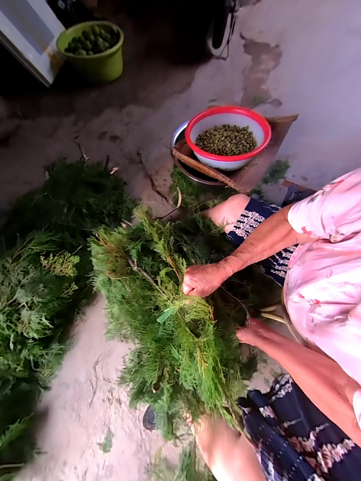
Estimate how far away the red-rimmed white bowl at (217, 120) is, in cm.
74.5
